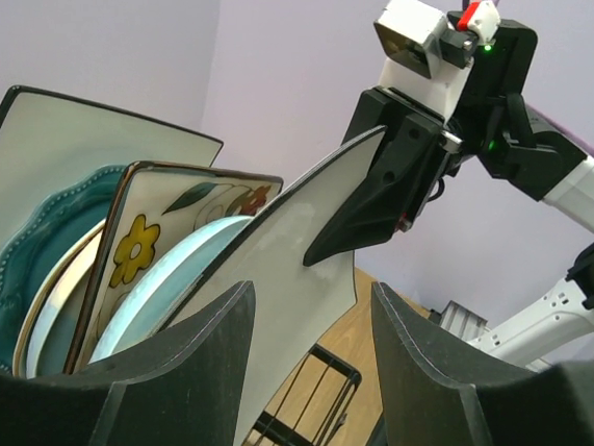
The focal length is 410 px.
Is the teal scalloped plate at (68, 215) sitting left or right of the fingertips? left
is it lined up with the flower-print square plate at (164, 201) within 0.05 meters or not
Answer yes or no. no
For the pale blue round plate at (151, 301), what's the left/right correction for the gripper in m? Number only. Count left as positive. +0.096
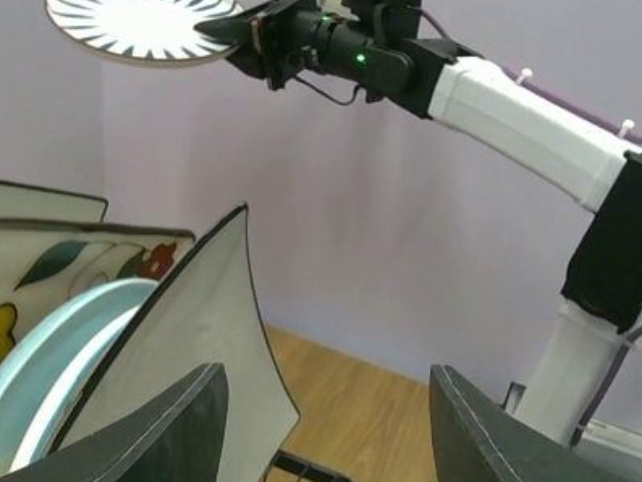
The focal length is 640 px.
Is the flower-print square plate at (8, 272) sitting left or right of the fingertips? left
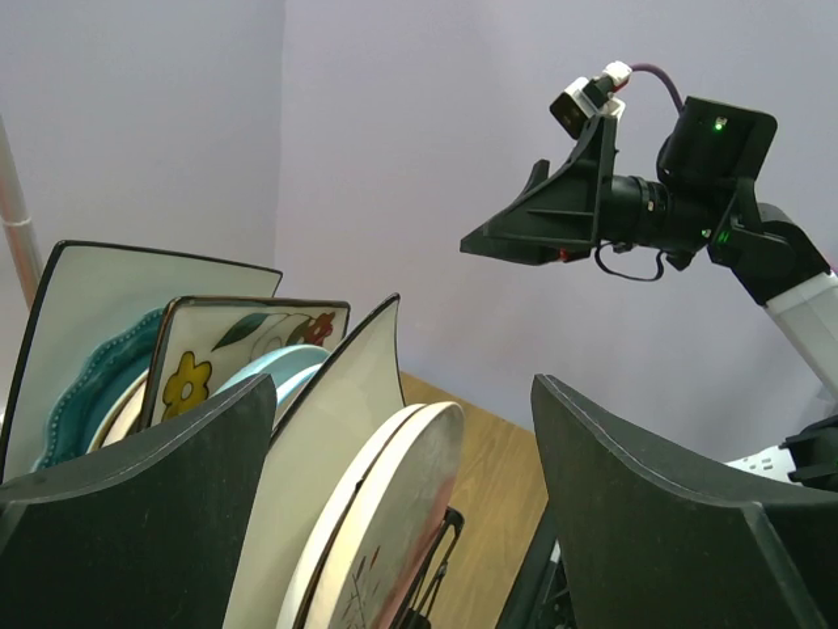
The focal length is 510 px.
Is the flower-print square plate at (211, 337) sitting left or right of the fingertips? left
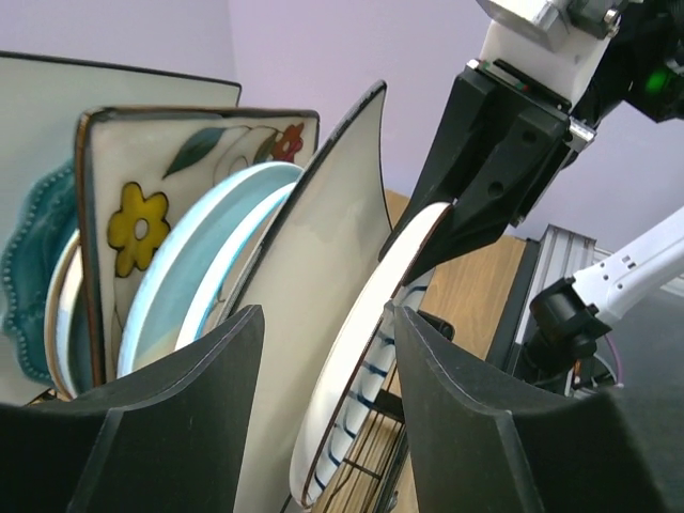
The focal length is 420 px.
Is the flower-print square plate at (151, 160) sitting left or right of the fingertips? left
